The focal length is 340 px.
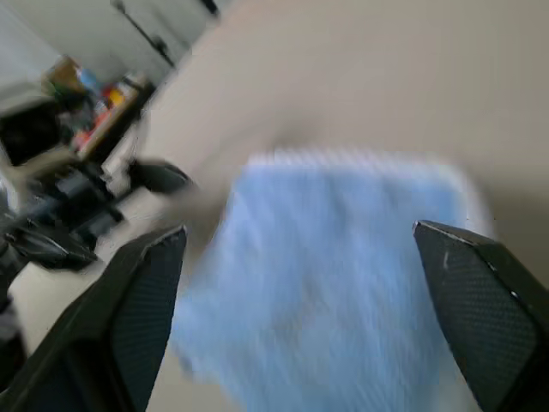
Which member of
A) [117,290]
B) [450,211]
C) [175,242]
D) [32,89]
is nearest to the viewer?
[117,290]

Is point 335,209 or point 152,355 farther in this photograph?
point 335,209

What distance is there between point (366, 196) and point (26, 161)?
0.230m

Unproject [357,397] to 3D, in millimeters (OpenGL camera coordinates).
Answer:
(31, -69, -121)

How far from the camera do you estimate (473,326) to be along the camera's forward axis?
0.071 m

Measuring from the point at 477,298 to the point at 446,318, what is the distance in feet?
0.049

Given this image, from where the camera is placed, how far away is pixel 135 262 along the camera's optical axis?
6.9cm

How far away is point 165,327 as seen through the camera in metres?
0.081

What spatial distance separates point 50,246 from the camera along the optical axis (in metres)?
0.193

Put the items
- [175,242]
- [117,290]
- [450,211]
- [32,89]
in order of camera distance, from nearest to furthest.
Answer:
1. [117,290]
2. [175,242]
3. [450,211]
4. [32,89]

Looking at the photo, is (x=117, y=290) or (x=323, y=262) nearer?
(x=117, y=290)

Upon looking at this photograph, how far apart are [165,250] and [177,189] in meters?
0.163

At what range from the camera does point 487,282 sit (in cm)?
6.7

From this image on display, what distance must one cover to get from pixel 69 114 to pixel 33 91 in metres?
0.029

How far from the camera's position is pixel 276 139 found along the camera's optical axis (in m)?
0.277

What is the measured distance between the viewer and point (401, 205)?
0.154 meters

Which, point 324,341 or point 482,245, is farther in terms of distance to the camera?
point 324,341

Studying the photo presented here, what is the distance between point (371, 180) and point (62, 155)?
8.47 inches

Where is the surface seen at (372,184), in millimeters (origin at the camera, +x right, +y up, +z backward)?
(52, 11, -173)

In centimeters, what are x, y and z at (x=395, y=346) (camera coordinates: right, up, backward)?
(4.4, -4.9, -11.9)

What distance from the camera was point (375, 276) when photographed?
141mm

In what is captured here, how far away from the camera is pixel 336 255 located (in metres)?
0.162

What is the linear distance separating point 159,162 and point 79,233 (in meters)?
0.078
